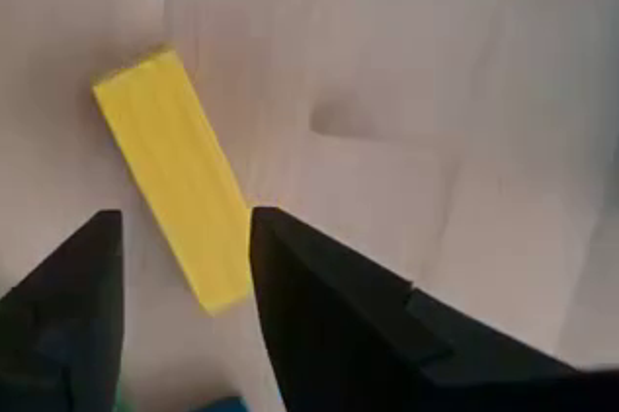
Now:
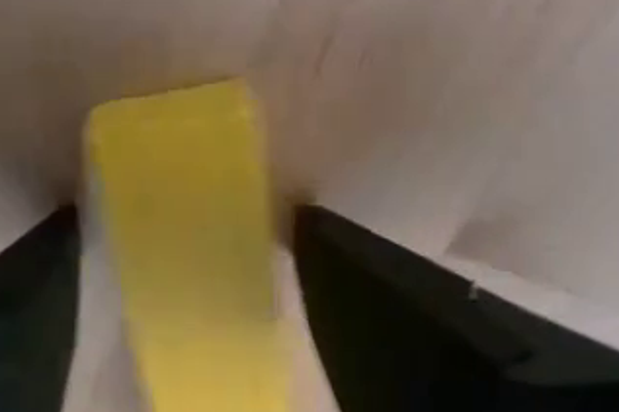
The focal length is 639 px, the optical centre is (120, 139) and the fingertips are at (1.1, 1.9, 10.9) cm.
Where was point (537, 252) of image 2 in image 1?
[367, 115]
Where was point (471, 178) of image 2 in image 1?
[309, 78]
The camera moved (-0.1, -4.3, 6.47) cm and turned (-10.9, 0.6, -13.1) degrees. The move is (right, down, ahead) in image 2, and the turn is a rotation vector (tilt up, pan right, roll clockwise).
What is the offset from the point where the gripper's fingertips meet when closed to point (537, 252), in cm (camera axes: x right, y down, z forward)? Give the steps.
In image 1: (367, 115)
Lens distortion: small
Corrected for the turn = (367, 115) rotated by (10.9, -0.6, 13.1) degrees = (376, 50)
Disparity in y = 50 - 252 = -202 px
Pixels from centre = 50 - 139 = -89 px
Depth = (focal length * move down - pixels from centre * move ahead) / disparity = (639 * (-4.3) - (-89) * 6.47) / (-202) = (-2747.7 - (-575.83)) / (-202) = -2171.87 / (-202) = 10.8 cm
Right of the camera = (x - centre x) * depth / focal length = (537 - 120) * 10.8 / 639 = 7.0 cm
Down from the camera = (y - centre y) * depth / focal length = (252 - 139) * 10.8 / 639 = 1.9 cm
From the fingertips = (right, down, depth) - fingertips = (7.0, 1.9, 10.8) - (1.1, 1.9, 10.9) = (5.9, 0.0, -0.1) cm
Would the fingertips close on that exact spot? no
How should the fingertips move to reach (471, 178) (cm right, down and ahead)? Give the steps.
In image 1: (309, 78)
Lens distortion: small
Corrected for the turn = (309, 78) rotated by (10.9, -0.6, 13.1) degrees = (331, -1)
Disparity in y = -1 - 178 = -179 px
Pixels from centre = -1 - 139 = -140 px
Depth = (focal length * move down - pixels from centre * move ahead) / disparity = (639 * (-4.3) - (-140) * 6.47) / (-179) = (-2747.7 - (-905.8)) / (-179) = -1841.9 / (-179) = 10.3 cm
Right of the camera = (x - centre x) * depth / focal length = (471 - 120) * 10.3 / 639 = 5.7 cm
Down from the camera = (y - centre y) * depth / focal length = (178 - 139) * 10.3 / 639 = 0.6 cm
From the fingertips = (right, down, depth) - fingertips = (5.7, 0.6, 10.3) - (1.1, 1.9, 10.9) = (4.6, -1.3, -0.6) cm
Would the fingertips close on that exact spot? maybe
